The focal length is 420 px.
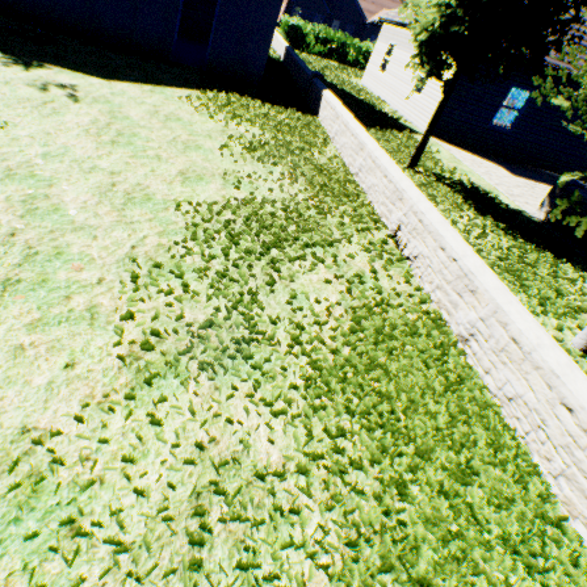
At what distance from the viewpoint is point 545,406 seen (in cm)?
410

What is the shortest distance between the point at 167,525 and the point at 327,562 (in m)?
1.00

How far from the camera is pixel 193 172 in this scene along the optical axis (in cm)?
674

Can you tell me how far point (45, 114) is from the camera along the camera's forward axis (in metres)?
6.65

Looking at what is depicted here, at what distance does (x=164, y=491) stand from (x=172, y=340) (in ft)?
4.34

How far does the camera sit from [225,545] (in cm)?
268

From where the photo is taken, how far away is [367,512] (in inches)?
125

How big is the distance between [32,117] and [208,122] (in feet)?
12.4

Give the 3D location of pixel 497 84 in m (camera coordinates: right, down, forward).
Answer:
(7.42, -7.71, 15.46)

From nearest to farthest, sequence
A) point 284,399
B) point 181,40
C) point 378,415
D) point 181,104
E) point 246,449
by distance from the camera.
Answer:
point 246,449 < point 284,399 < point 378,415 < point 181,104 < point 181,40

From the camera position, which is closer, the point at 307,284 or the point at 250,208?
the point at 307,284

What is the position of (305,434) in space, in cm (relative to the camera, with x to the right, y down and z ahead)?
(8, 109, 350)

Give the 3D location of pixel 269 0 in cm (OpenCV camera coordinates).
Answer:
(-75, -954, 1271)

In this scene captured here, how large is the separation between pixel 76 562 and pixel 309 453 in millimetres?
1654

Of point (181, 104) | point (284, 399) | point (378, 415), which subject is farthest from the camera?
point (181, 104)

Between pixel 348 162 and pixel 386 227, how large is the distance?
299 cm

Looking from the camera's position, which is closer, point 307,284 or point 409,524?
point 409,524

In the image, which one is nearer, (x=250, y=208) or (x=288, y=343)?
(x=288, y=343)

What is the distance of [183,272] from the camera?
14.9ft

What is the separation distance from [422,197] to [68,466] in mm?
5915

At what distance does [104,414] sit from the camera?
9.86 feet

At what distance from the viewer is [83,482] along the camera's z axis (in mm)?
2629

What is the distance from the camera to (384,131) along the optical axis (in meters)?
14.2
